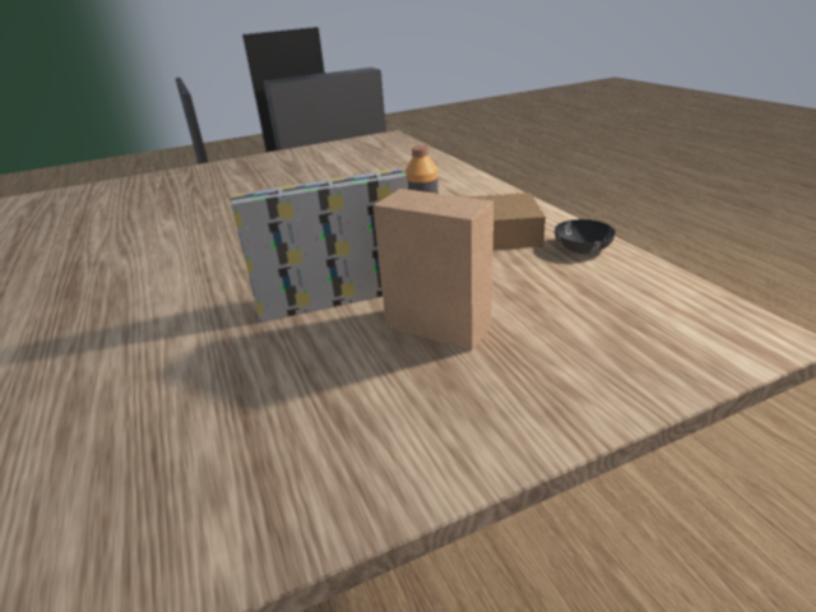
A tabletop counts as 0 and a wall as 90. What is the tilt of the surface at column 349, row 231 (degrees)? approximately 90°
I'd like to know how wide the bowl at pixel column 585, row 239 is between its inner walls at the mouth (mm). approximately 90 millimetres
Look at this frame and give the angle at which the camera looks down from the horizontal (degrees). approximately 31°
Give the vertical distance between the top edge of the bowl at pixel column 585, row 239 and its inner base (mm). approximately 30 millimetres
